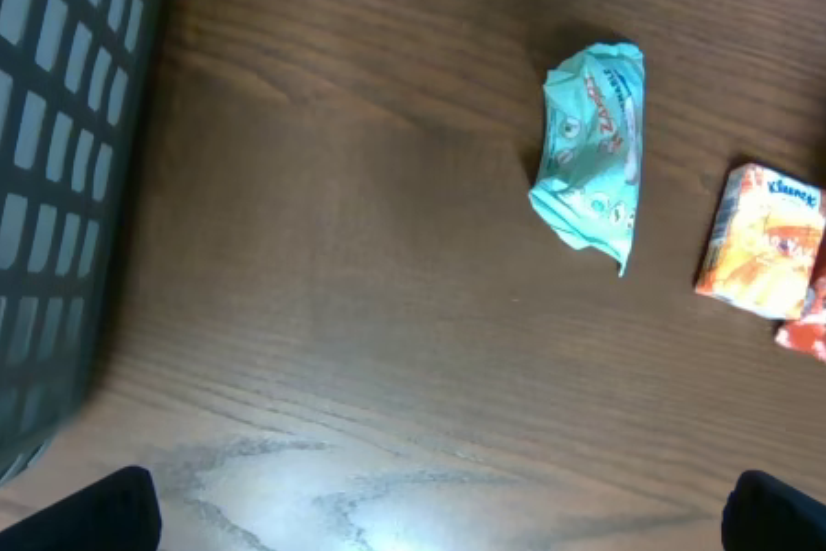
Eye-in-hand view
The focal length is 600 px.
(1) The arm sets a ruler down so it separates the teal pack at (593, 146) from the orange pack at (771, 241). Which side of the ruler is the orange pack at (771, 241) on in the image, left or right?
Solution: right
(2) Would a person facing the camera see the teal pack at (593, 146) to the right of the orange pack at (771, 241)?
Solution: yes
(3) Suppose the gripper picks items starting from the bottom of the frame and working up. Which of the teal pack at (593, 146) or the orange pack at (771, 241) does it pick second?
Solution: the teal pack
